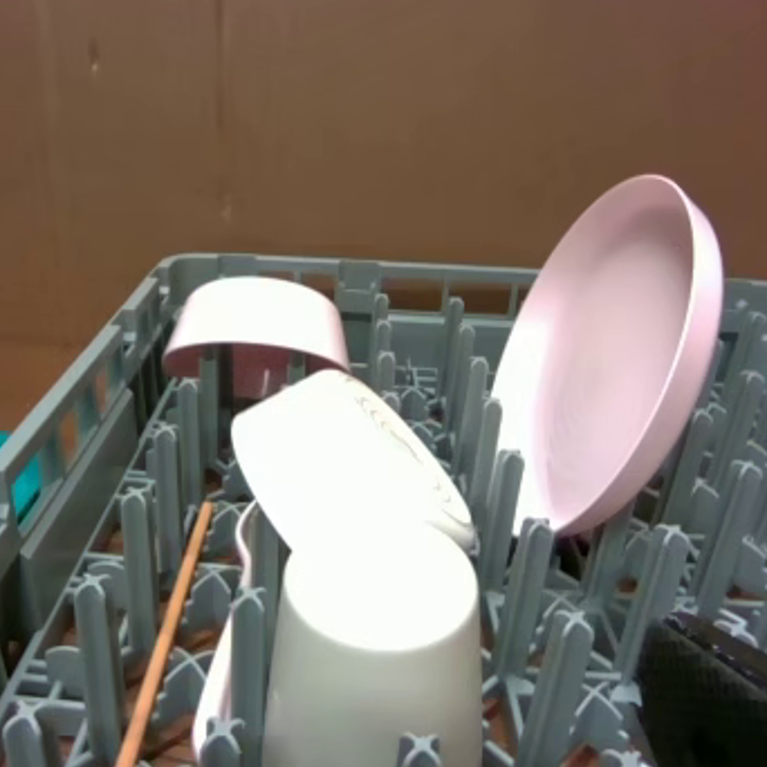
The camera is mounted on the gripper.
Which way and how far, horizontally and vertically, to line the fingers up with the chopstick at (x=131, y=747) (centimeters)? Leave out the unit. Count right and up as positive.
-6.0, -15.6
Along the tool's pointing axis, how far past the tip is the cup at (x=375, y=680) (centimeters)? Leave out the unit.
7.2
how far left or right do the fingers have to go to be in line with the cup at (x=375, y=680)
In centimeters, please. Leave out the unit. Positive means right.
+2.1
